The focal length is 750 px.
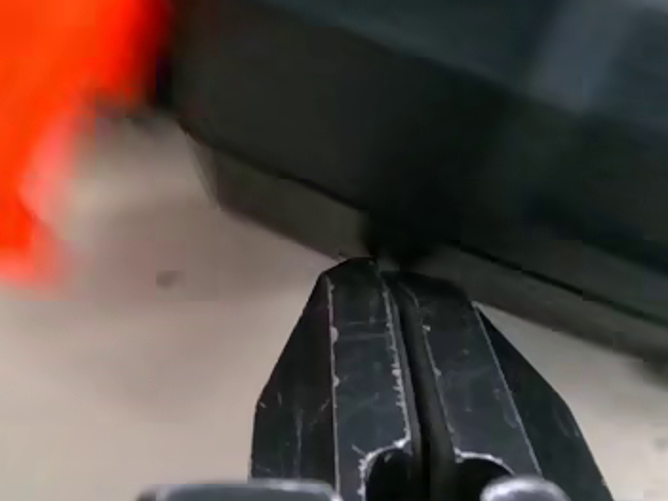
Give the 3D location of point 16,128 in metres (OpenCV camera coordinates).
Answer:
(-0.027, -0.010, 0.065)

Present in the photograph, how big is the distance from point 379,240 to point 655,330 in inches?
1.34

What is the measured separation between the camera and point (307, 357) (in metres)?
0.072

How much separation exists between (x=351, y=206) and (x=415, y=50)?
24 mm

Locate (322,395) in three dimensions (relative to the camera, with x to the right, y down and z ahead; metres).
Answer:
(-0.001, 0.013, 0.067)

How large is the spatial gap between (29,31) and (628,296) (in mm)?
65

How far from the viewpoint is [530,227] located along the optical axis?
0.249 feet

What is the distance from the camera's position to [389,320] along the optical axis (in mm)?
77

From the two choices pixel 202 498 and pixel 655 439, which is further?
pixel 655 439

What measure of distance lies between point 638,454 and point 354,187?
6.1cm

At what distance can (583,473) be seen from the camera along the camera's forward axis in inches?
2.42

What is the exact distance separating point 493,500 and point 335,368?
0.020 meters

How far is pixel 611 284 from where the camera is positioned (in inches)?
3.18

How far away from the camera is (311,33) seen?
0.066 m

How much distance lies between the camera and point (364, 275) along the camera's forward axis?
8.6 centimetres

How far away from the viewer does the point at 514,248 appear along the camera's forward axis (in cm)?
8.1

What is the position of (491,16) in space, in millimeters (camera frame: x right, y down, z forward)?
(14, -20, 65)

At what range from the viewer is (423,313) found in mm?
79
